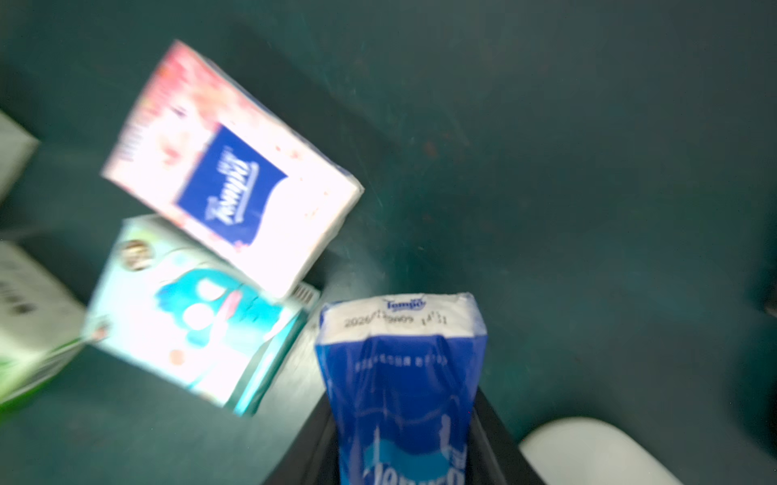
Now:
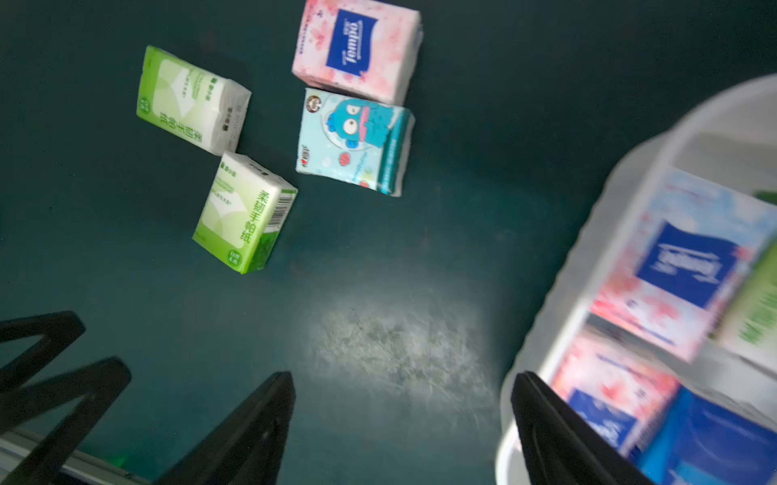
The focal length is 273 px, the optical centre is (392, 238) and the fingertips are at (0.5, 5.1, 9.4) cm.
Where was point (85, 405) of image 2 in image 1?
out of view
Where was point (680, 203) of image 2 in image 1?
out of view
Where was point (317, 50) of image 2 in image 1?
[162, 171]
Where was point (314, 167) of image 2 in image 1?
[117, 348]
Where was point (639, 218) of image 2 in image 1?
out of view
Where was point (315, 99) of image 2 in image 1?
[141, 248]
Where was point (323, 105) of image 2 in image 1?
[155, 264]
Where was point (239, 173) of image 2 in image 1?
out of view
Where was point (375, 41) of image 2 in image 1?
[274, 208]
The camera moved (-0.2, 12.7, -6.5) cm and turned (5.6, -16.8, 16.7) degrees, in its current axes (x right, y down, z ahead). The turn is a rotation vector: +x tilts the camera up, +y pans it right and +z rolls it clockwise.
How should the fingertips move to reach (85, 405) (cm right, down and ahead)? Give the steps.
Same point in image 1: out of view, so can't triangulate
Depth by eye: about 12.2 cm
Right of the camera: about -13.8 cm
Down from the camera: about 7.0 cm
Offset = (right, down, depth) - fingertips = (-13.8, 7.0, 12.2) - (0.5, 5.1, 9.4) = (-14.3, 1.9, 2.8) cm
Between the fingers? no
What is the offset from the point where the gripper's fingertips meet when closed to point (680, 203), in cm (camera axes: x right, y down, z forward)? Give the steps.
Same point in image 1: out of view, so can't triangulate
Depth by eye: about 12.7 cm
Right of the camera: about 13.5 cm
Down from the camera: about -1.5 cm
Offset = (right, down, depth) - fingertips = (13.5, -1.5, 12.7) - (0.5, 5.1, 9.4) = (13.0, -6.6, 3.3) cm
Between the fingers? no
